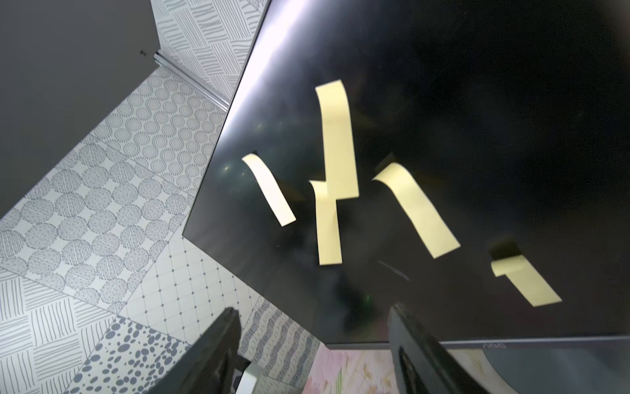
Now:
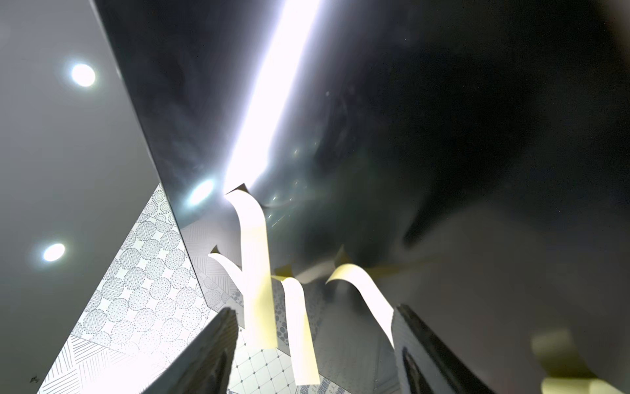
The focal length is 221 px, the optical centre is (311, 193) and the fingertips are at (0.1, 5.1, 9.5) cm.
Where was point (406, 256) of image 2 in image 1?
[447, 172]
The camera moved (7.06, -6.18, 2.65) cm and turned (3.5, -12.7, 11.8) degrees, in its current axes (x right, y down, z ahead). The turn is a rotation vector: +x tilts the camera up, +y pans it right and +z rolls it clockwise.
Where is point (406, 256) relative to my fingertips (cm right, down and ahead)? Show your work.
Same point in image 1: (447, 172)
Lens distortion: small
With the camera's turn undone = (447, 172) rotated by (-3.5, 12.7, -11.8) degrees = (517, 145)
Parallax in x = 517 - 406 = 111 px
Pixels from centre = 517 - 311 = 206 px
Depth = (focal length · move right - pixels from centre · move ahead) / parallax = (221 · 7.06 - 206 · 2.65) / 111 = (1560.26 - 545.9) / 111 = 1014.36 / 111 = 9.1 cm
Right of the camera ≈ 3.9 cm
Down from the camera ≈ 2.4 cm
From the fingertips = (right, down, depth) - fingertips = (3.9, 2.4, 9.1) - (0.1, 5.1, 9.5) = (3.8, -2.7, -0.4) cm
Would closing now pinch that exact spot? no
